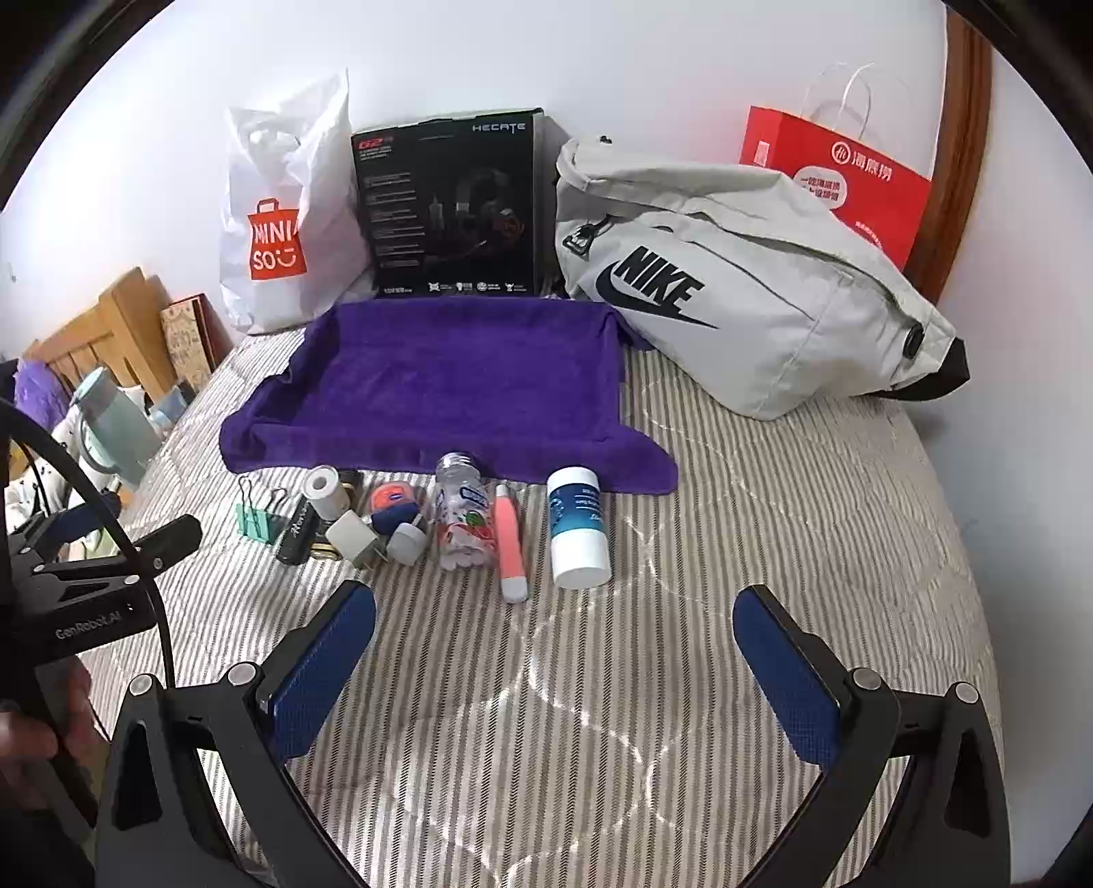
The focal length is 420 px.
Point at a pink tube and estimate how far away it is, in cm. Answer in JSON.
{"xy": [509, 547], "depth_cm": 26.8}
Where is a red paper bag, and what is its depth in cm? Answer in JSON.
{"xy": [841, 185], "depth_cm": 30.3}
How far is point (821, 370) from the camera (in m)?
0.289
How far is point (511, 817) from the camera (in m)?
0.168
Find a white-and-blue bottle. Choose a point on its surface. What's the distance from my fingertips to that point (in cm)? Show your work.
Where the fingertips would meet: pixel (558, 580), depth ≈ 12.9 cm
White-and-blue bottle: pixel (578, 526), depth ≈ 25.4 cm
Ahead = object depth − fingertip depth = 25.4 − 12.9 = 12.5 cm
Right of the fingertips ≈ 1.3 cm
Down from the fingertips ≈ 0.1 cm
Straight-line distance = √(ahead² + right² + down²) = √(12.5² + 1.3² + 0.1²) = 12.6 cm
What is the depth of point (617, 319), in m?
0.400
